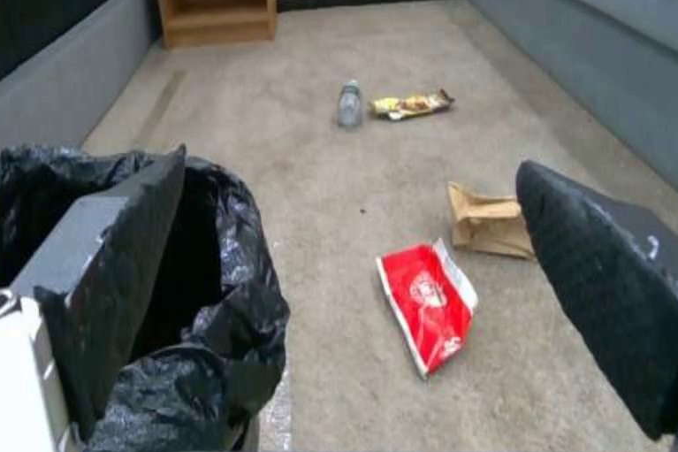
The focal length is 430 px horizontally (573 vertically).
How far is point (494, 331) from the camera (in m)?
0.592
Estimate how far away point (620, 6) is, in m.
0.856
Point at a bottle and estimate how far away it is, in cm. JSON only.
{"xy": [351, 93], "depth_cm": 104.4}
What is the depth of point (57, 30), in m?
1.035
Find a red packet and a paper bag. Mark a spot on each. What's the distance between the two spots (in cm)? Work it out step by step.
Red packet: at (430, 294), depth ≈ 59.5 cm
Paper bag: at (490, 221), depth ≈ 66.3 cm
Gap across the image ≈ 13.0 cm
Depth gap = 66.3 - 59.5 = 6.8 cm
Distance = √(gap across the image² + depth gap²) = √(13.0² + 6.8²) = 14.7 cm
